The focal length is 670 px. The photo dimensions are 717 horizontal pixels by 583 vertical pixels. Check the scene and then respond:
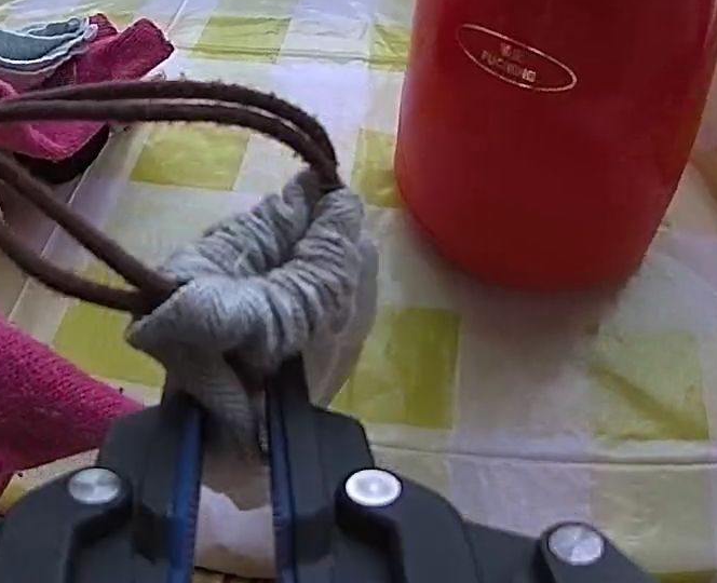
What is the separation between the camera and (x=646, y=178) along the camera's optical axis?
24.1 centimetres

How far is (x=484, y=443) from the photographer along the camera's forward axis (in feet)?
0.823

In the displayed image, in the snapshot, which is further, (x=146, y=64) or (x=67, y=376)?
(x=146, y=64)

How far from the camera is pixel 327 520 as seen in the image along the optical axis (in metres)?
0.080

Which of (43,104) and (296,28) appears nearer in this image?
(43,104)

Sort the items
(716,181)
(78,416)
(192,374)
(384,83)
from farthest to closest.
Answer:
(384,83) → (716,181) → (78,416) → (192,374)

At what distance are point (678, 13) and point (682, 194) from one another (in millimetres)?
159

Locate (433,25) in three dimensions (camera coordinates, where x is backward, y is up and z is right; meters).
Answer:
(-0.236, 0.099, 0.031)

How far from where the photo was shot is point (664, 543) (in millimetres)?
225

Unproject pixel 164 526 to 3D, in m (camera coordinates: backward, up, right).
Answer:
(-0.076, -0.029, -0.022)

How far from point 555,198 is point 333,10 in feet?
0.849

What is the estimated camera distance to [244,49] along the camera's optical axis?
39.8 cm

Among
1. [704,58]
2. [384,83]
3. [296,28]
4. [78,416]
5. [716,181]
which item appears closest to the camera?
[78,416]

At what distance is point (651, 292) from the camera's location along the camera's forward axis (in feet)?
0.961

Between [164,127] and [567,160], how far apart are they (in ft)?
0.735

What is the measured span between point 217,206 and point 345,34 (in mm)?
168

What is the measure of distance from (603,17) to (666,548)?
0.630 ft

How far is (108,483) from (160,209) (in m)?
0.253

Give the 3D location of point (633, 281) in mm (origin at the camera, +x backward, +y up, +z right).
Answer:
(-296, 1, 130)

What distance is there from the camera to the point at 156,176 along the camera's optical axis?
1.079ft

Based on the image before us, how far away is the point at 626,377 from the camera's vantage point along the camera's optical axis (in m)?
0.267

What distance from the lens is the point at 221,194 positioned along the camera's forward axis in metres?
0.322

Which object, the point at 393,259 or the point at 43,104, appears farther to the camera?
the point at 393,259
